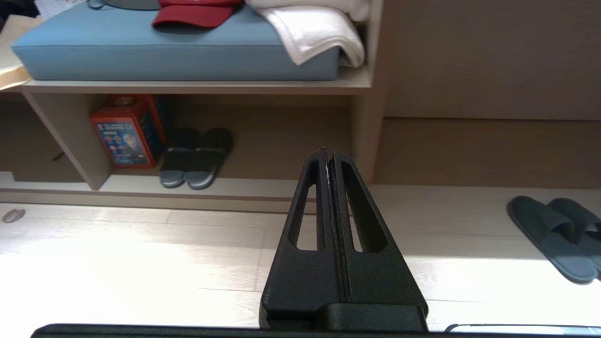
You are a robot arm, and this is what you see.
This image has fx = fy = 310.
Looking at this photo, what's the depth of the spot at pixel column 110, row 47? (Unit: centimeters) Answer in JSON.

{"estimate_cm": 64.7}

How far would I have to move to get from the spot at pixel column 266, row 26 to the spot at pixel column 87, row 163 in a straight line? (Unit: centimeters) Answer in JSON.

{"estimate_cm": 66.7}

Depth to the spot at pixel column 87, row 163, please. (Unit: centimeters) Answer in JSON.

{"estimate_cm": 88.9}

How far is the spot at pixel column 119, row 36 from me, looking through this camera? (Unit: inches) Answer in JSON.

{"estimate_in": 25.6}

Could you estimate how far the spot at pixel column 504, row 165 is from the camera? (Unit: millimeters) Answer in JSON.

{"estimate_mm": 1069}

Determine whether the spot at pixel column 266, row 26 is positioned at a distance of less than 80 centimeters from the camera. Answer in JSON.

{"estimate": true}

